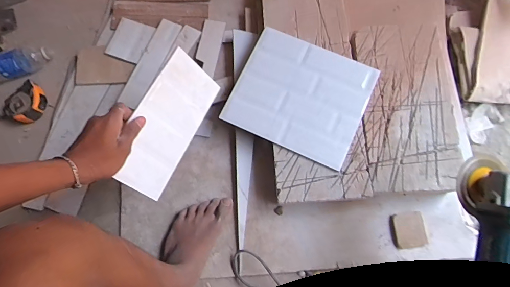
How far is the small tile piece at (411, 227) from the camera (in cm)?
67.8
